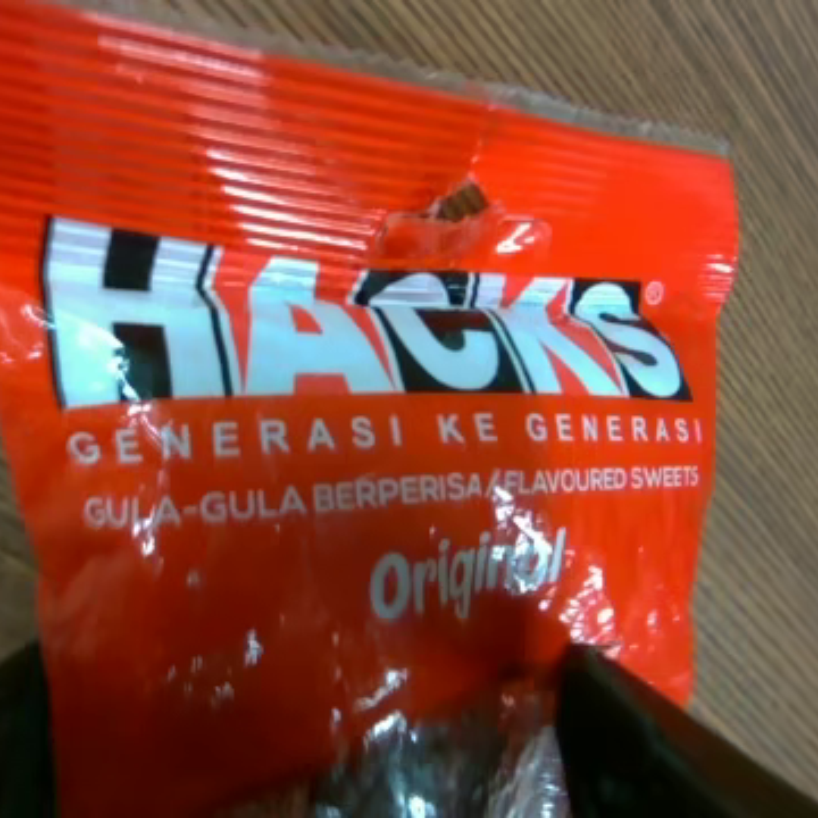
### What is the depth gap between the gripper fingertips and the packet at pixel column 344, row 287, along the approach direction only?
14 millimetres

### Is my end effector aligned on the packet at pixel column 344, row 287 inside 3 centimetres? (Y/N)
N

